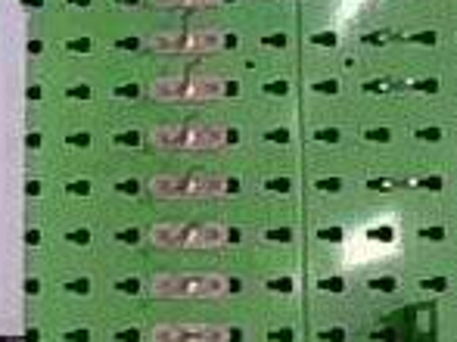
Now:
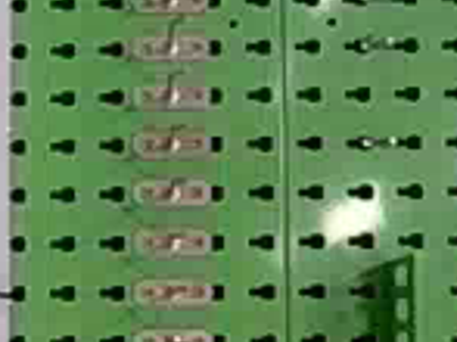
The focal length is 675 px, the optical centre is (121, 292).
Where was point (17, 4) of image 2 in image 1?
[32, 46]
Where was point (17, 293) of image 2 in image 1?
[29, 336]
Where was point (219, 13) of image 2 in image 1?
[234, 54]
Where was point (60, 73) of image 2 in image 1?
[75, 114]
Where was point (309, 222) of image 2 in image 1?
[327, 264]
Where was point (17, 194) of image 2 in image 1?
[31, 235]
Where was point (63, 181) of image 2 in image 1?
[78, 223]
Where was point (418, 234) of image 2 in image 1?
[440, 277]
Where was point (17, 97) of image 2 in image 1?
[32, 138]
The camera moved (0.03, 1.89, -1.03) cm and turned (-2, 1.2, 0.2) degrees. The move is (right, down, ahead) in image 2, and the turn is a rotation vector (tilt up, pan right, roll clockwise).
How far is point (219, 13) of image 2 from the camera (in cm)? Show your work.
Same point in image 1: (234, 54)
Lens distortion: small
Corrected for the turn = (234, 54) rotated by (2, -1.2, -0.2) degrees = (220, 28)
Shift in y = 28 - 13 = 15 px
Pixels from centre = 28 - 292 = -264 px
Depth = (focal length * move down - pixels from centre * move ahead) / shift = (675 * 1.89 - (-264) * (-1.03)) / 15 = (1275.75 - 271.92) / 15 = 1003.83 / 15 = 66.9 cm
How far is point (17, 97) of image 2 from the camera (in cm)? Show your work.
Same point in image 1: (32, 138)
Lens distortion: small
Corrected for the turn = (32, 138) rotated by (2, -1.2, -0.2) degrees = (16, 113)
Shift in y = 113 - 97 = 16 px
Pixels from centre = 113 - 292 = -179 px
Depth = (focal length * move down - pixels from centre * move ahead) / shift = (675 * 1.89 - (-179) * (-1.03)) / 16 = (1275.75 - 184.37) / 16 = 1091.38 / 16 = 68.2 cm
